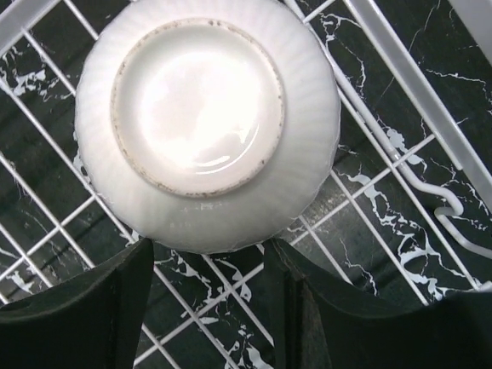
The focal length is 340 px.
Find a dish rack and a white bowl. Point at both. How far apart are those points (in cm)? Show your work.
Dish rack: at (8, 268), depth ≈ 22.8 cm
White bowl: at (208, 101), depth ≈ 10.9 cm
Gap across the image ≈ 16.3 cm
Depth gap = 22.8 − 10.9 = 11.9 cm
Total distance = √(gap across the image² + depth gap²) = √(16.3² + 11.9²) = 20.2 cm
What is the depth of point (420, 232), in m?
0.216
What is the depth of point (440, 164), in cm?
21.0
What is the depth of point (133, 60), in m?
0.105
